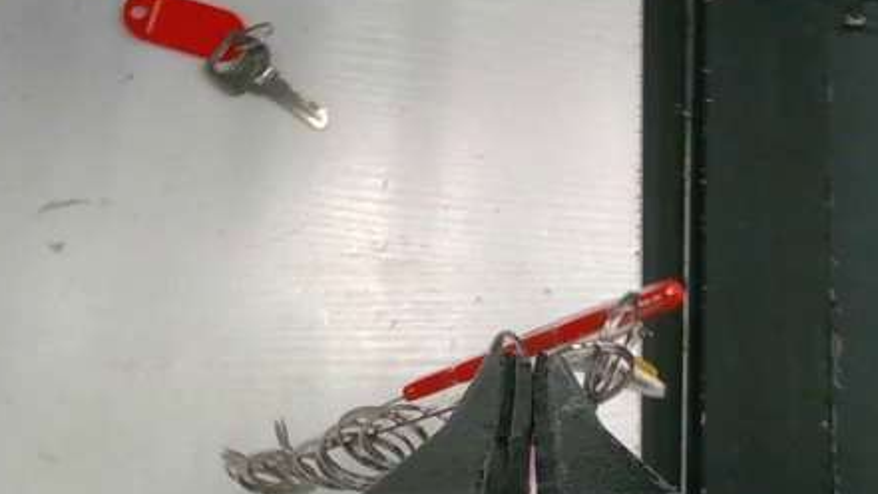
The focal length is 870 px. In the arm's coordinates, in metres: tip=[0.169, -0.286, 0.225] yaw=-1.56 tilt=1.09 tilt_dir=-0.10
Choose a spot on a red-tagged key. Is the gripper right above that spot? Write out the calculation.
Red-tagged key: at (170, 20)
Where the gripper would land: (431, 414)
Error right in the image: about -0.111 m
Error up in the image: about 0.155 m
Image right, in the arm's axes = (cos(yaw), sin(yaw)) = (cos(-1.56), sin(-1.56)) = (0.011, -1.000)
Image up, in the arm's axes = (-sin(yaw), cos(yaw)) = (1.000, 0.011)
Move = error right * image right + error up * image up = -0.111 * (0.011, -1.000) + 0.155 * (1.000, 0.011) = (0.154, 0.113) m
New position = tip + move = (0.169, -0.286) + (0.154, 0.113) = (0.323, -0.173) m
Length of the move = sqrt(0.154^2 + 0.113^2) = 0.191 m
Lined up (within 0.02 m)? 0.191 >= 0.02, so no
